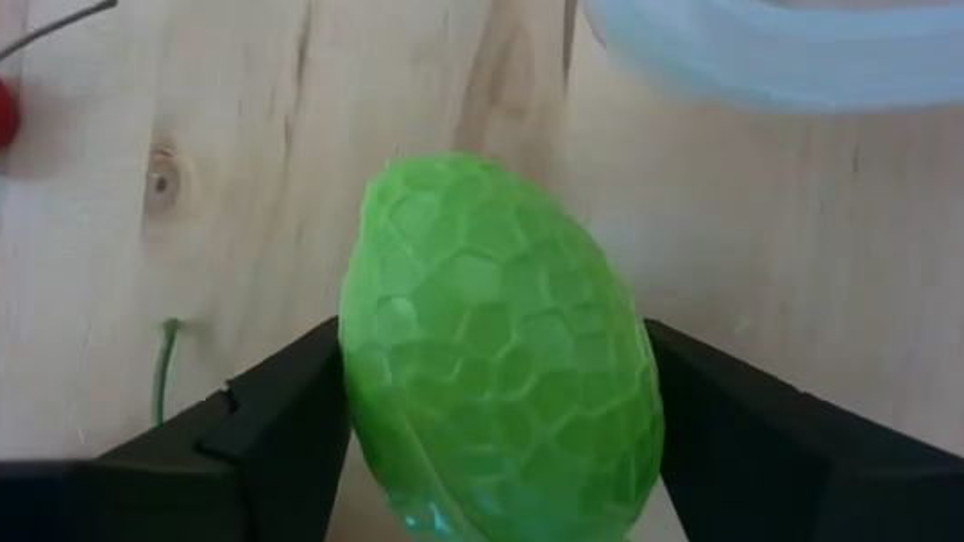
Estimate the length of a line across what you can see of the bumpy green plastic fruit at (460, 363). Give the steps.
True size ≈ 4.3 cm
Endpoints: (348, 379), (645, 339)
Size in pixels = √((645 − 348)² + (379 − 339)²) = 300 px
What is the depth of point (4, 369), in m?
0.127
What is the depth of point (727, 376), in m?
0.080
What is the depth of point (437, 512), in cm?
7.7
